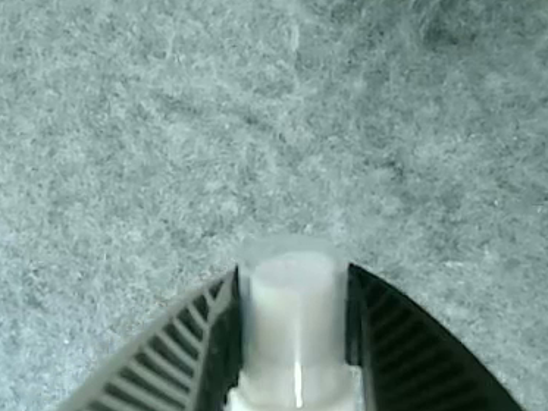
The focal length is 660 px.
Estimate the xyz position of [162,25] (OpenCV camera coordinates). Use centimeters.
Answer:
(-3.6, -5.9, 22.4)

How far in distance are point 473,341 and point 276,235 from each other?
0.075 metres

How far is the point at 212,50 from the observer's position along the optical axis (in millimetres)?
221

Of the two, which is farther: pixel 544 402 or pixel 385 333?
pixel 544 402

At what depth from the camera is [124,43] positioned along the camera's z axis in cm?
22.9

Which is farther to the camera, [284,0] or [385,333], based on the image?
[284,0]

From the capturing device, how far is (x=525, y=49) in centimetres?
19.2

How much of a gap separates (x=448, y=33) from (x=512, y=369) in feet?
0.361

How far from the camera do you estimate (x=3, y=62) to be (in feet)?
0.800

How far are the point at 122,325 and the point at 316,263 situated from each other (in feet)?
0.473

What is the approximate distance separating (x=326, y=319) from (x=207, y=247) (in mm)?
116

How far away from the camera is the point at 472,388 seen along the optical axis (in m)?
0.095

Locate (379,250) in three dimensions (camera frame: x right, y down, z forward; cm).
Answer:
(3.5, 1.5, 21.7)

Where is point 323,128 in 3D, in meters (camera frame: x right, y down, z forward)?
(0.016, -0.025, 0.215)

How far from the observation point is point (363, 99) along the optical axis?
20.9 cm

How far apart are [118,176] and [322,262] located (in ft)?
0.430

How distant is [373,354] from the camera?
0.106 metres

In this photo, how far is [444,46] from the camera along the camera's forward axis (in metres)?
0.199

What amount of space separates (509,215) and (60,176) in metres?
0.156

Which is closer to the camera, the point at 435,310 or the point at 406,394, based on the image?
the point at 406,394

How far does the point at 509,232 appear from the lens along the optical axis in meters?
0.203
